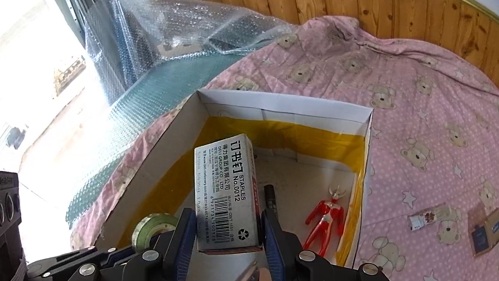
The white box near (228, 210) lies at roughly 11.7cm from the camera.
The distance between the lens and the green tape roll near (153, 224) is 15.4cm.
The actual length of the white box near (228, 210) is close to 6.9cm.
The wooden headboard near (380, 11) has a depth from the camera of 33.0cm.
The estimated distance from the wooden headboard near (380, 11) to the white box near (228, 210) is 57.2cm.
